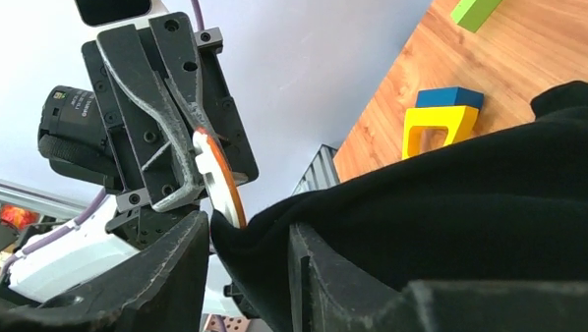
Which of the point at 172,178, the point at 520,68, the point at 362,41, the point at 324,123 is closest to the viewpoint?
the point at 172,178

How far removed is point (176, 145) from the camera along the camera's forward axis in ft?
0.521

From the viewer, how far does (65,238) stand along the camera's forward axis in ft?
1.298

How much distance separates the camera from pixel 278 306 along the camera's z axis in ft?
0.459

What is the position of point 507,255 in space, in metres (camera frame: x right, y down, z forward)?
(0.072, 0.030, 0.147)

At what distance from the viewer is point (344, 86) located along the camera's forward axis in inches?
27.42

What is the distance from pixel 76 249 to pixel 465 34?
468 mm

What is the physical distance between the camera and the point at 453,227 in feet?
0.473

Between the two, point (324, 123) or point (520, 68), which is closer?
point (520, 68)

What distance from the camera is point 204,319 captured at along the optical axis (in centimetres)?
75.7

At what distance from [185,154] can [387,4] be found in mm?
557

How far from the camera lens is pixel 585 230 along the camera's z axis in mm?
152

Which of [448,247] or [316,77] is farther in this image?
[316,77]

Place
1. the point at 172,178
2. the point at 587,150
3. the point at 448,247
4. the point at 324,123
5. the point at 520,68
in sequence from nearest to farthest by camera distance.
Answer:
the point at 448,247
the point at 587,150
the point at 172,178
the point at 520,68
the point at 324,123

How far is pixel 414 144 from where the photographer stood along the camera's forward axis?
0.476 m

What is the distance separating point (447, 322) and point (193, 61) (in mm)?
199

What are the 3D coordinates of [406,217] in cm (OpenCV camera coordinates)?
(3.8, 1.7, 14.5)

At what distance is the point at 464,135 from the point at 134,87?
318 mm

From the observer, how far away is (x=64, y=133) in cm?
28.1

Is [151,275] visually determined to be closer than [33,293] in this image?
Yes

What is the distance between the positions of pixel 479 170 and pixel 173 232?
4.64 inches

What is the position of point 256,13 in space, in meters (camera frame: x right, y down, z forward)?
(-0.056, -0.222, 0.611)

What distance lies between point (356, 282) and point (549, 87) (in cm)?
35.0
